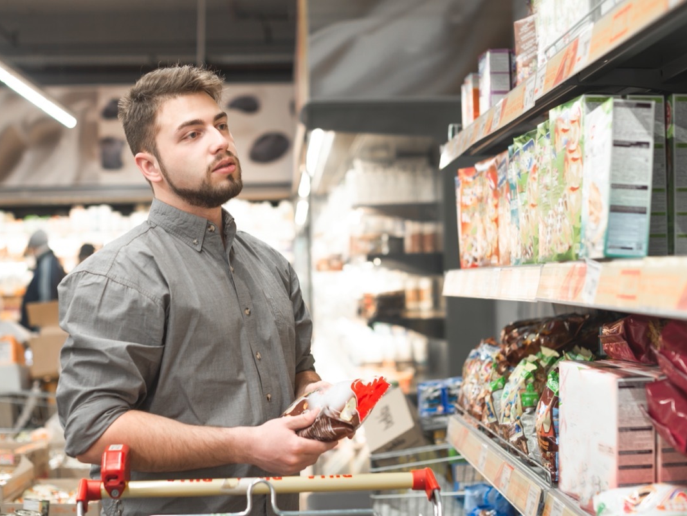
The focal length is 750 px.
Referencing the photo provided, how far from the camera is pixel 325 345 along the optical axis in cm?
485

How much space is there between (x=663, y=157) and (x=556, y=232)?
23 centimetres

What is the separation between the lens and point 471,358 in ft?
7.74

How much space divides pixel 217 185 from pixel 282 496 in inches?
32.3

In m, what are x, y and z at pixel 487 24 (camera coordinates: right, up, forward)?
(0.72, 1.16, 3.73)

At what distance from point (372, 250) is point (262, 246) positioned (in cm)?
209

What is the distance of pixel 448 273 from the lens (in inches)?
88.3

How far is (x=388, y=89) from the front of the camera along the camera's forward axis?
3839 millimetres

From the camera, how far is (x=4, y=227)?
9.81 m

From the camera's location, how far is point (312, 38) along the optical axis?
150 inches

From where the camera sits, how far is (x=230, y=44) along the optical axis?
986 centimetres

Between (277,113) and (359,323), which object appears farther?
(277,113)

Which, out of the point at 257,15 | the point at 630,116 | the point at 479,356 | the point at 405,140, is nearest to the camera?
the point at 630,116

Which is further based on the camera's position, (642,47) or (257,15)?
(257,15)

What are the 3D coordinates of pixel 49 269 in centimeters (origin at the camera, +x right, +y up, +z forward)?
(-283, -11, 727)

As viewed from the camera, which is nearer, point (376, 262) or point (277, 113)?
point (376, 262)

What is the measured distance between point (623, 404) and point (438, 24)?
300 centimetres

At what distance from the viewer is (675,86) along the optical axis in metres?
1.45

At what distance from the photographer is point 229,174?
77.1 inches

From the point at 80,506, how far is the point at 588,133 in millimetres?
1115

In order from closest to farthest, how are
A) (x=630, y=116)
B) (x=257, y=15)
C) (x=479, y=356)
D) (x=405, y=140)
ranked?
(x=630, y=116) → (x=479, y=356) → (x=405, y=140) → (x=257, y=15)

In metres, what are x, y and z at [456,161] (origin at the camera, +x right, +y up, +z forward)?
(0.54, 0.46, 3.60)

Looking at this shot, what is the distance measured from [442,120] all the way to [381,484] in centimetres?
275
